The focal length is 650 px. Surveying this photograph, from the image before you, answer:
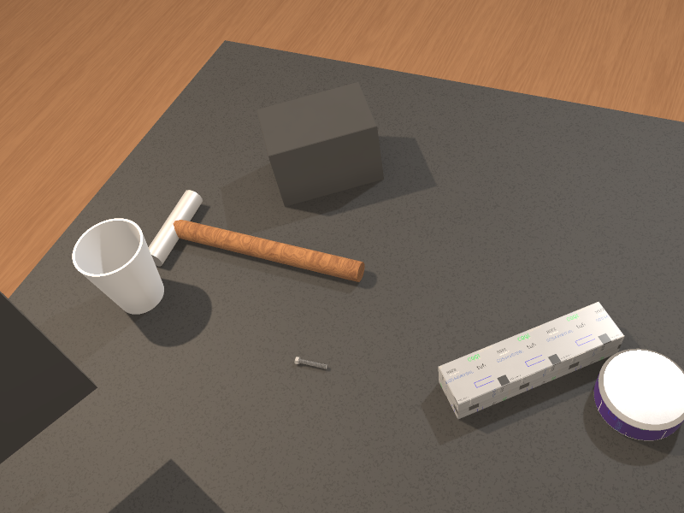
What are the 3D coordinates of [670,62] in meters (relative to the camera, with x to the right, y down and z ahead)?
(1.157, -0.682, 2.296)

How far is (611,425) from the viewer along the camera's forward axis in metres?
0.636

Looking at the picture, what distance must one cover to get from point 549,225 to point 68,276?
2.026 ft

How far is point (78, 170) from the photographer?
7.875 ft

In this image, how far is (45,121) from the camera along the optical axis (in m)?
2.599

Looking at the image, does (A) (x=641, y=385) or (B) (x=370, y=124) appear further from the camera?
(B) (x=370, y=124)

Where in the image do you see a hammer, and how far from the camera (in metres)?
(244, 244), 0.815 metres

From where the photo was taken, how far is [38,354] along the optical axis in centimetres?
56.2

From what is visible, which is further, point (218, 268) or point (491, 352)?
point (218, 268)

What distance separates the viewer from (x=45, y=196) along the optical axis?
2344 mm

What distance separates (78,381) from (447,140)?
1.850 feet

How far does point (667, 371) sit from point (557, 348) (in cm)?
10.3

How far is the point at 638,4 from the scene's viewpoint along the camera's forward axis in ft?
8.235

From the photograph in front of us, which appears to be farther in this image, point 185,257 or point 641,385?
point 185,257

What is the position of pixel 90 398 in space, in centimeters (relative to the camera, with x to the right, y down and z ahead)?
(-28.7, 16.1, 74.4)

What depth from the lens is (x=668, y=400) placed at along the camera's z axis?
615 millimetres

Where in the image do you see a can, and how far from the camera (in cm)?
(640,394), 62.2 cm

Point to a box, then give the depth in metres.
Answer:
(529,359), 0.656 metres

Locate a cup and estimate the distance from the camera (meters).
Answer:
[113,252], 0.794 meters

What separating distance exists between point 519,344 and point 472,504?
0.536ft

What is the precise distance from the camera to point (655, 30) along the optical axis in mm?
2409
